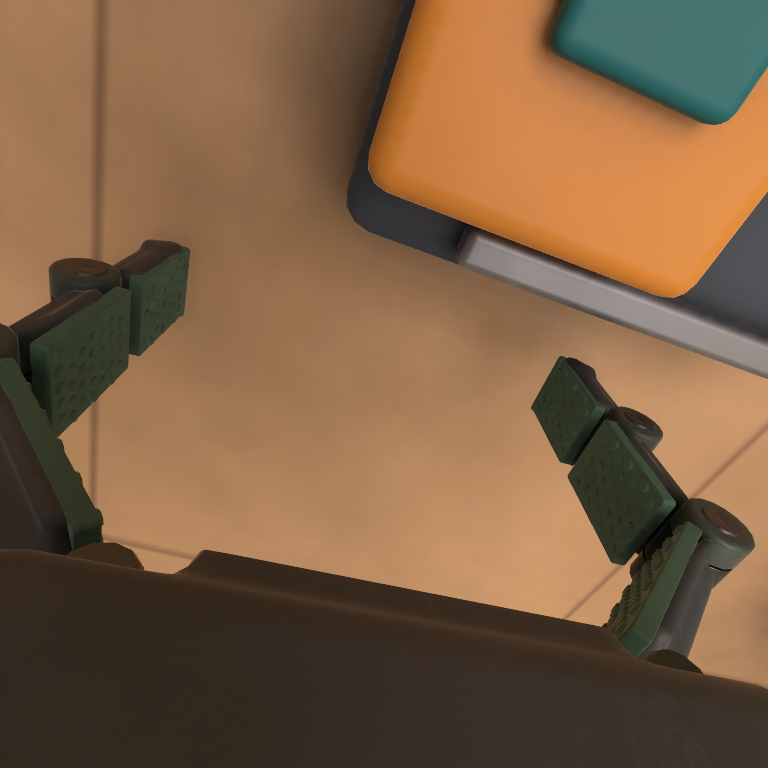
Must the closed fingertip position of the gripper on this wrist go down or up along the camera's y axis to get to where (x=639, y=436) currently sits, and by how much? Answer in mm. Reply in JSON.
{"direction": "down", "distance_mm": 32}

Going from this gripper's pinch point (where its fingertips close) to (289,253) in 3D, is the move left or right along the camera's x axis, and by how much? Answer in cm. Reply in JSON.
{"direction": "left", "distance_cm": 3.6}

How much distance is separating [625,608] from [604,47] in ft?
0.327

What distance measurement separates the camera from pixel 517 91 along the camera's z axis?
8.5 cm

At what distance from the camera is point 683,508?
0.374 ft

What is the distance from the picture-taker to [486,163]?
9.2cm

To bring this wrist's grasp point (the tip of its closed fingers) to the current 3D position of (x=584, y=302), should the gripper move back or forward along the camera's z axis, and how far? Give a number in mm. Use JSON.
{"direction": "back", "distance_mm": 32}

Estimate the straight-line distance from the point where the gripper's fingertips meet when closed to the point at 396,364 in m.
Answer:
0.055

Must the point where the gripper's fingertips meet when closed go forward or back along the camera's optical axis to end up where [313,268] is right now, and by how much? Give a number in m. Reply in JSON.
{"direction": "forward", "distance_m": 0.029}

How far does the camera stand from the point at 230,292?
205 mm

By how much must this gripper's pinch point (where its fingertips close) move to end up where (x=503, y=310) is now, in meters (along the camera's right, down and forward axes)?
(0.055, -0.016, 0.037)

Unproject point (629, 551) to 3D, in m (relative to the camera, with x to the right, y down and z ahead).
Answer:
(0.063, 0.043, 0.122)

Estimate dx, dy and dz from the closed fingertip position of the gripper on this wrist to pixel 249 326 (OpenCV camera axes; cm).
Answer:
(-5.8, -0.9, 4.5)

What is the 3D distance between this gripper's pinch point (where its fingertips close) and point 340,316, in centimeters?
4.6

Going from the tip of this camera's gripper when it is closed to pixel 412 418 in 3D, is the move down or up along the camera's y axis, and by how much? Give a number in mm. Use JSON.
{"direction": "down", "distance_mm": 34}

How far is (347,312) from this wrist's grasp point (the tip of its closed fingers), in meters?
0.044

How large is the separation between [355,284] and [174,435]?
0.130 metres

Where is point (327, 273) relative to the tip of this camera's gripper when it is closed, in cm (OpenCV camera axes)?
(-2.1, -3.0, 3.0)

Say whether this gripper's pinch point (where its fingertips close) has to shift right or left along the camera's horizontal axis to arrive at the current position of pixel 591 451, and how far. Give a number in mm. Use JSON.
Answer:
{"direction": "right", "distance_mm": 66}

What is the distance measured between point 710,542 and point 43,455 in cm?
13.0
